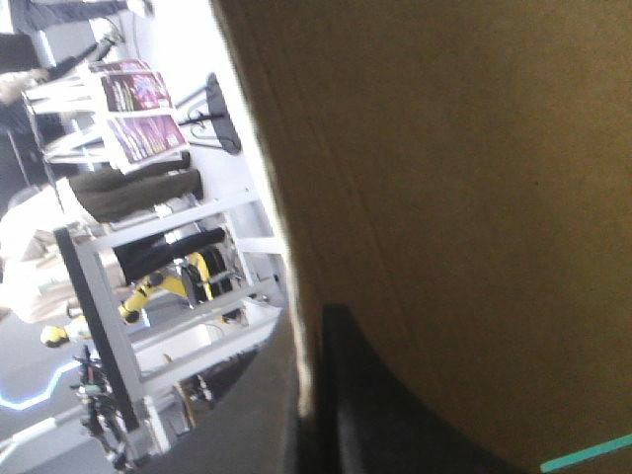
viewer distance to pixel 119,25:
318 cm
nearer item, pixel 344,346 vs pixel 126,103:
pixel 344,346
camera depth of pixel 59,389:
345 cm
